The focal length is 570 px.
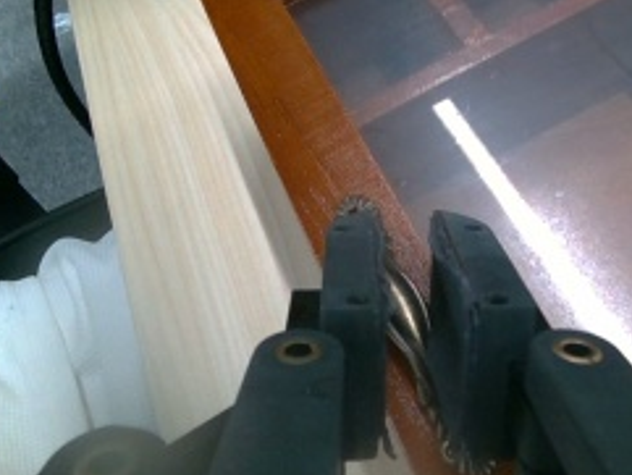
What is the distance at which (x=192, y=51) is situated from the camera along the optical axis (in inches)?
10.66

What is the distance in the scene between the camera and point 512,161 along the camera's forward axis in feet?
0.56

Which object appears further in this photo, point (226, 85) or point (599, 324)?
point (226, 85)

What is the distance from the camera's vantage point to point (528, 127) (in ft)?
0.57

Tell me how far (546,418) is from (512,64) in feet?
0.48

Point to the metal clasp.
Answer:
(402, 305)

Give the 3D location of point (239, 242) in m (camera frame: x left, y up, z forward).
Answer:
(0.028, -0.002, 0.215)

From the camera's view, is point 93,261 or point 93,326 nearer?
point 93,326

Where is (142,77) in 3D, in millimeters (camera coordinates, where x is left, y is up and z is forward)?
(81, 76, 274)

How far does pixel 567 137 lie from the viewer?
0.17 m

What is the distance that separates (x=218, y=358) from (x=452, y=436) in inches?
4.83

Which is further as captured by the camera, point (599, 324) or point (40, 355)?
point (40, 355)

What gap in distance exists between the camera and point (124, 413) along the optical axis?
0.28 metres

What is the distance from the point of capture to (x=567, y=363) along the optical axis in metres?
0.07

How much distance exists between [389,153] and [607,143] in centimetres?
6.6

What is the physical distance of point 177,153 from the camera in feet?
0.80

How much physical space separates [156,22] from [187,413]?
0.20 metres

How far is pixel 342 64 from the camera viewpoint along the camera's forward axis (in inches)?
7.72
